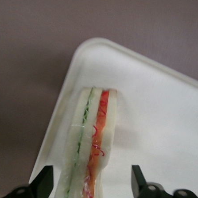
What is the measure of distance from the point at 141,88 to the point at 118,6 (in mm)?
106

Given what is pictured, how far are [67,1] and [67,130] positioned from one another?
16.9 cm

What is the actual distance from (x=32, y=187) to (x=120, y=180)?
18.0 centimetres

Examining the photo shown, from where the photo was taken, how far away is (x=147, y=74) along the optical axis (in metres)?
0.223

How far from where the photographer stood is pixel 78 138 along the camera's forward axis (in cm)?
19.3

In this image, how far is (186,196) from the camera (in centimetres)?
9.4

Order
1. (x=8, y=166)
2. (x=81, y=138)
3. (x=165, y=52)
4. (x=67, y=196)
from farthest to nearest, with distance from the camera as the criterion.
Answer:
1. (x=8, y=166)
2. (x=165, y=52)
3. (x=81, y=138)
4. (x=67, y=196)

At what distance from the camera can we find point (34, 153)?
268mm

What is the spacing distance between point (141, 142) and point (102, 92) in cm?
9.2

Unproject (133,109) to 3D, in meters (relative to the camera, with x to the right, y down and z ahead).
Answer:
(0.049, 0.014, 0.235)

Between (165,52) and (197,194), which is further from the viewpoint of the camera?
(197,194)

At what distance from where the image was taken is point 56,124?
25.1cm

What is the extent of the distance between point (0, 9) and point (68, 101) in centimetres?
14.0

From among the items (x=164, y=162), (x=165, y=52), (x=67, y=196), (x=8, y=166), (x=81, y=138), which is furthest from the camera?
(x=8, y=166)

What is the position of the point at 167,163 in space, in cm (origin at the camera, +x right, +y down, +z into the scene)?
(10.4, 9.7, 24.8)

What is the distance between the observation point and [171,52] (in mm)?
215

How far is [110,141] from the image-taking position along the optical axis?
0.197 m

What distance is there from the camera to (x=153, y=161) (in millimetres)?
249

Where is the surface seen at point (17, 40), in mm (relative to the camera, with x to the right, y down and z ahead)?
(-105, -76, 234)

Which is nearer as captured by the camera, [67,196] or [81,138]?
[67,196]

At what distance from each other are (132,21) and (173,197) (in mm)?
193

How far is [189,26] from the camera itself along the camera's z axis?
0.206 meters
